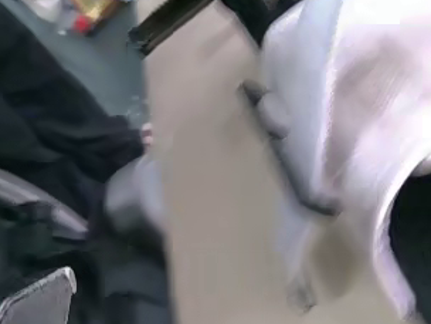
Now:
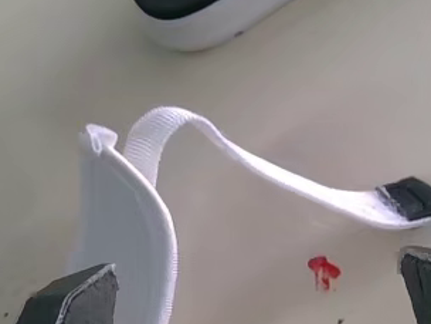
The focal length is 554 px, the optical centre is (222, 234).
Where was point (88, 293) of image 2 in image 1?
on the gripper
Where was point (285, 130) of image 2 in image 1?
out of view
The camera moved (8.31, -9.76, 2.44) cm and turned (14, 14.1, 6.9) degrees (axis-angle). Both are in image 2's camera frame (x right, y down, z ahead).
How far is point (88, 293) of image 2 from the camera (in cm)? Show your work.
Match in image 1: it moves with the camera, so can't triangulate
Estimated depth ~ 8.7 cm
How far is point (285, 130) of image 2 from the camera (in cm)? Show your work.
Match in image 1: out of view, so can't triangulate
Estimated depth ~ 23.4 cm
